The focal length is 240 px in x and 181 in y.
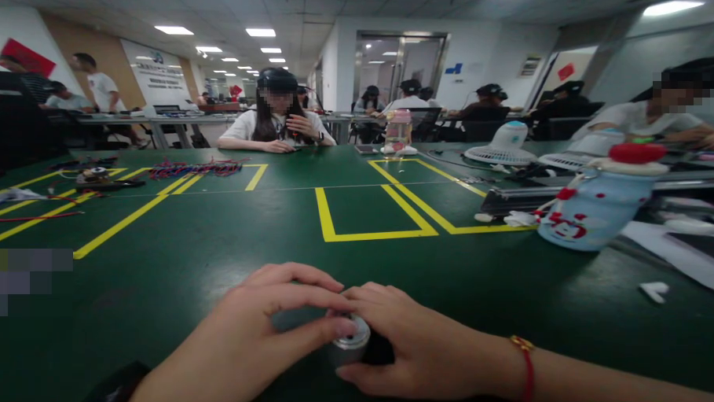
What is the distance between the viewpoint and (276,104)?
1141 millimetres

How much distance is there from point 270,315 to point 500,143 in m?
0.982

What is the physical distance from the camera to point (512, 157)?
90.3 centimetres

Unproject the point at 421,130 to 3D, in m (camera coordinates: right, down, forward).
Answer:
(0.649, -0.977, 2.610)

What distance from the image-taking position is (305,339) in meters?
0.152

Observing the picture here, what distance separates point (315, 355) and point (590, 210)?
1.344ft

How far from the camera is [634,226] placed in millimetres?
494

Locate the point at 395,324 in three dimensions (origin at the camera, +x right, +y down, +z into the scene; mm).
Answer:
(28, 128, 197)

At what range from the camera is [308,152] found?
3.512 ft

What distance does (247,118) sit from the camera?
116.6 centimetres

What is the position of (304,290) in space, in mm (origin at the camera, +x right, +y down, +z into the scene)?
(-38, 82, 166)

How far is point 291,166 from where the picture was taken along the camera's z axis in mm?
999

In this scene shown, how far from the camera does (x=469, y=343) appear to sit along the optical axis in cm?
19.5

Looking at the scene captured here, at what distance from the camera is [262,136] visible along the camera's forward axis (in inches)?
45.12

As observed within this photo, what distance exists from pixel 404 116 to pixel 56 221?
0.946 meters

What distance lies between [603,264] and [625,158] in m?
0.189
